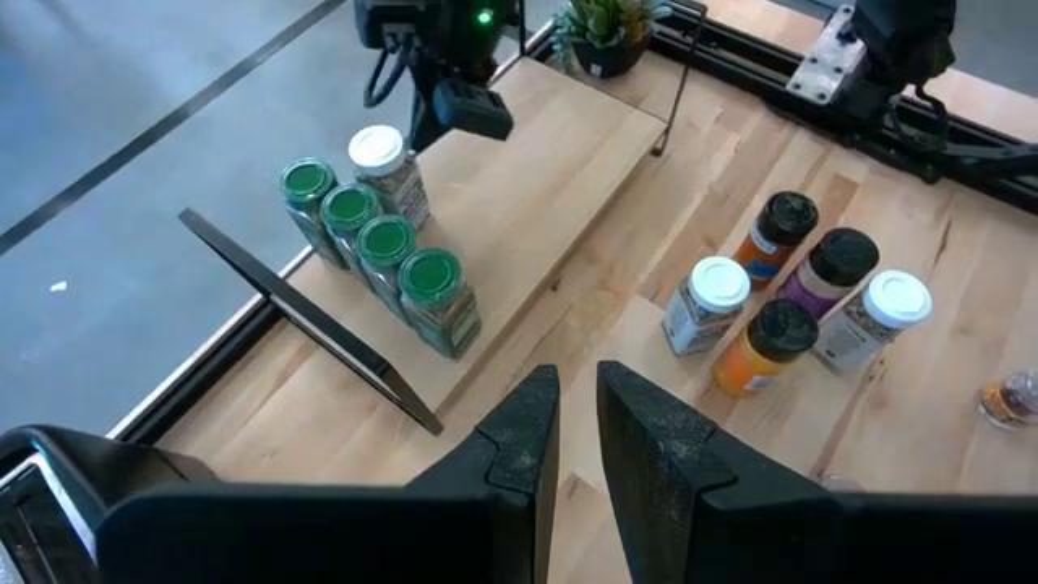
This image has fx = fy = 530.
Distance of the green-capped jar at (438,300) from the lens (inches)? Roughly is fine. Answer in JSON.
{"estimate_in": 14}

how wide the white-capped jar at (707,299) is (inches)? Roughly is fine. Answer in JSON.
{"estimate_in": 2}

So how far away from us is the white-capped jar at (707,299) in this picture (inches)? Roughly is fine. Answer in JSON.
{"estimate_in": 16}

